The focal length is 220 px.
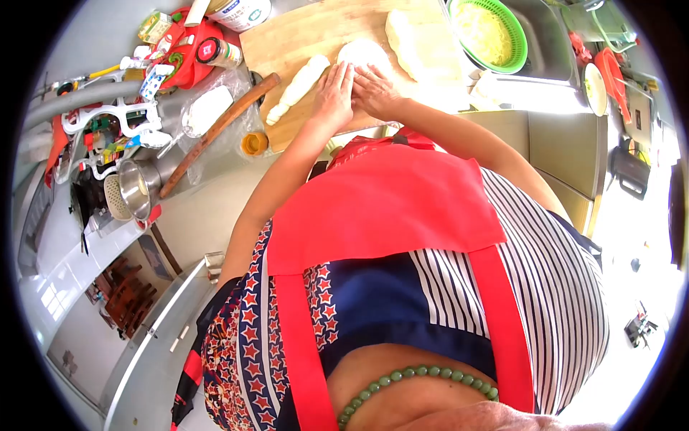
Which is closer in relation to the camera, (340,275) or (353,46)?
(340,275)

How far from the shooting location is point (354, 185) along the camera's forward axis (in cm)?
21.4

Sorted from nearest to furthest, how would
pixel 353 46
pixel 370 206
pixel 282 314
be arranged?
pixel 282 314, pixel 370 206, pixel 353 46

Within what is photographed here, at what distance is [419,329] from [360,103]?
17.24 inches

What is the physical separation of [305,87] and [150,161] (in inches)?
25.20

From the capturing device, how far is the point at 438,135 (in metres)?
0.336

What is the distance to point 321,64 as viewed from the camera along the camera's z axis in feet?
1.307

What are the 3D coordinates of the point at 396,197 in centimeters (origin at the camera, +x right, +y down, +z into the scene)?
(4.0, -1.5, 18.7)

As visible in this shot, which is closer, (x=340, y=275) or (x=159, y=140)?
(x=340, y=275)

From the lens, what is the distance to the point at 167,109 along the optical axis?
49.7cm

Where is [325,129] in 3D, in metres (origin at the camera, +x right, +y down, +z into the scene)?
(-0.043, -0.153, 0.375)

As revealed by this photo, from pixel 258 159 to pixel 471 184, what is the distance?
1.661 ft

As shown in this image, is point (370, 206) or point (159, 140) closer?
point (370, 206)

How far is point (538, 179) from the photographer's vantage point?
0.192 meters

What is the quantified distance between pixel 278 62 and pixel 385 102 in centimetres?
27.6

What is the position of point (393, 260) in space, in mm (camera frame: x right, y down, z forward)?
(32, 33, 156)

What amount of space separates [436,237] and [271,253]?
141mm

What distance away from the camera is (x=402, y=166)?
0.218m

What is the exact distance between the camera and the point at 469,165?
20.5cm

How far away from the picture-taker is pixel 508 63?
475 millimetres

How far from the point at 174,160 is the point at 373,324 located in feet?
2.569

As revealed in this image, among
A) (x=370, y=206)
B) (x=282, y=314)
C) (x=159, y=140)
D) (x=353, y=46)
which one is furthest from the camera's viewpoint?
(x=159, y=140)

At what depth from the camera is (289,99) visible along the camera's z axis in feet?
1.398
